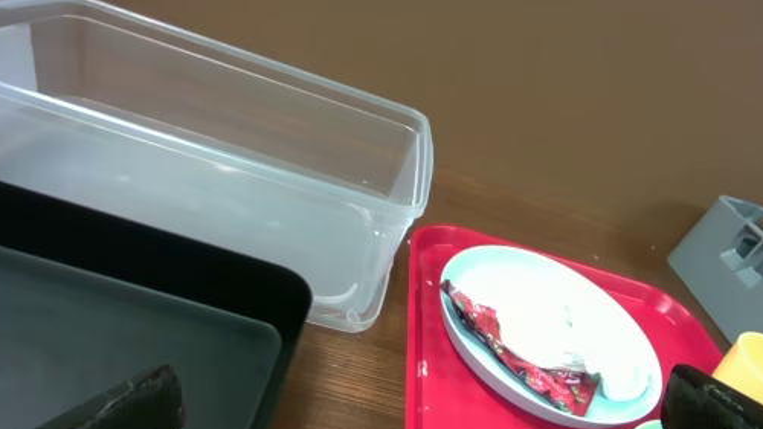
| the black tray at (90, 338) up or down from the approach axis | Down. |
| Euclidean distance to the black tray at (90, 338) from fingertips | 24.8 cm. |
